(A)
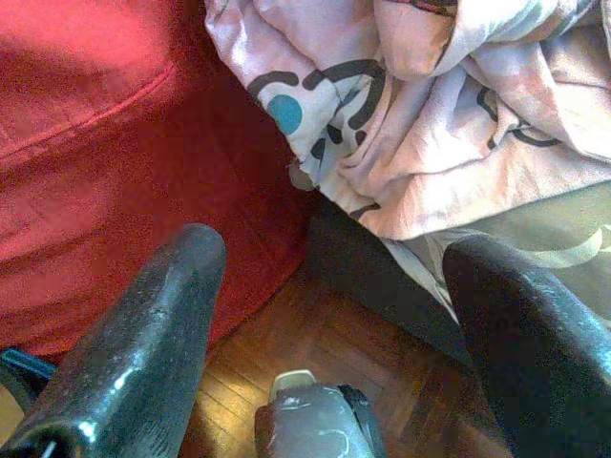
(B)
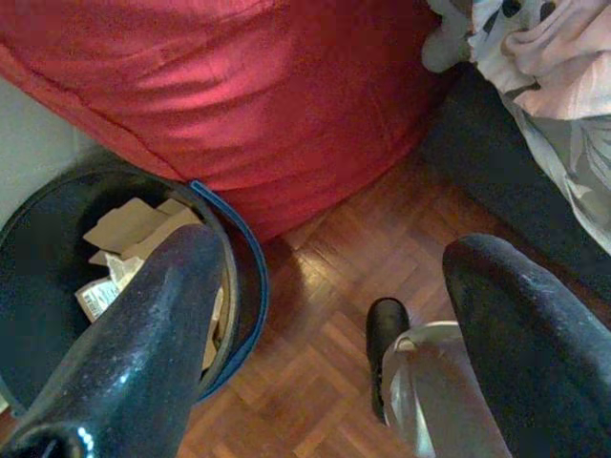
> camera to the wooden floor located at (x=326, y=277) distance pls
65.9 centimetres.
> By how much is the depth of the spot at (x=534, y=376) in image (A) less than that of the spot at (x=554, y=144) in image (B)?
33.0 centimetres.
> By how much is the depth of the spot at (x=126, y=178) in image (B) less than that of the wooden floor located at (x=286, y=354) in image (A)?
12.8 centimetres.
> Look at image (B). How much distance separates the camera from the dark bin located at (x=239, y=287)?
39.0 centimetres.
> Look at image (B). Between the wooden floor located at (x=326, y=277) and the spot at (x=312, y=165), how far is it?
22.7 centimetres.
